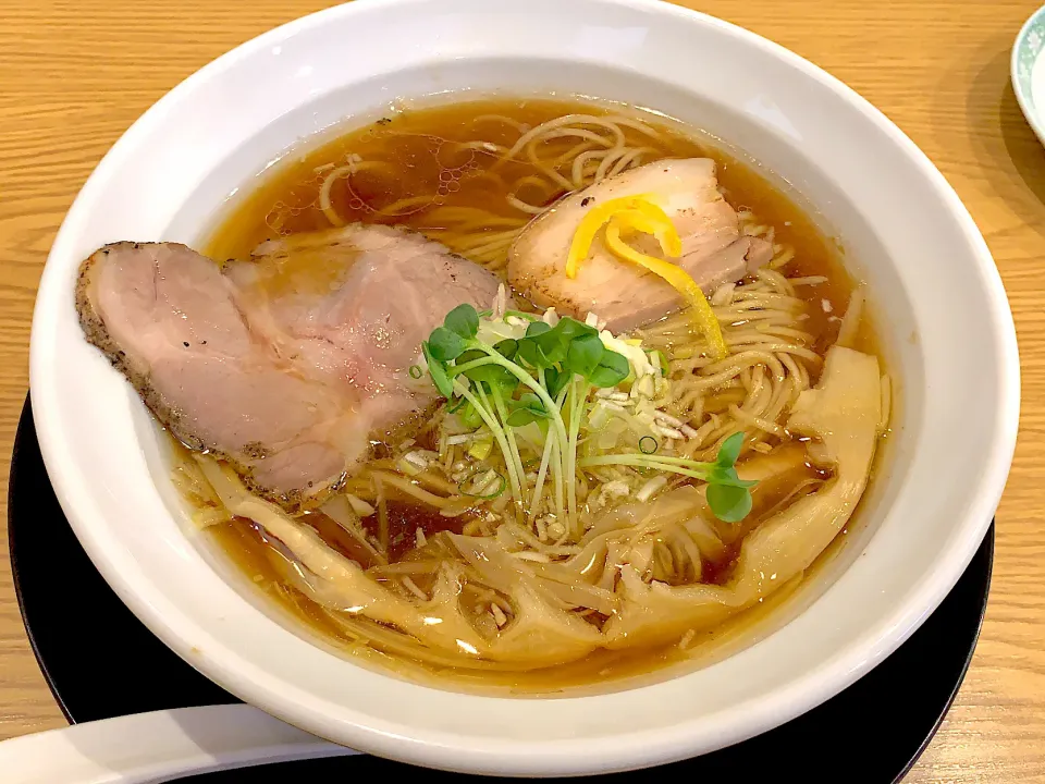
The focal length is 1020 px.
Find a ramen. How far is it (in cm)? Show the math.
Location: (507, 388)
Endpoints: (88, 333), (883, 420)
Size in the image = √((883 − 88)² + (420 − 333)²) = 800 px
Real size ≈ 17.9 cm
Depth = focal length × real size ÷ size in the image = 1020 × 17.9 ÷ 800 = 22.8 cm
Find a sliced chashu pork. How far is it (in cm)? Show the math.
Location: (279, 343)
Endpoints: (99, 346), (494, 294)
Size in the image = √((494 − 99)² + (346 − 294)²) = 398 px
Real size ≈ 8.9 cm
Depth = focal length × real size ÷ size in the image = 1020 × 8.9 ÷ 398 = 22.8 cm
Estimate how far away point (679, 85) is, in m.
0.265
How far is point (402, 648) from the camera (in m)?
0.208
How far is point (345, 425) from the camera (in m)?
0.229
